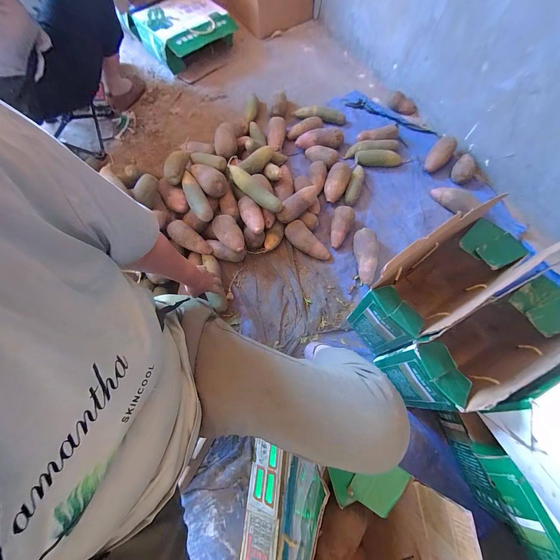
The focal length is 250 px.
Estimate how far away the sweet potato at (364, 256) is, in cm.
84.5
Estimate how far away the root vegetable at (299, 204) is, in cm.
85.8
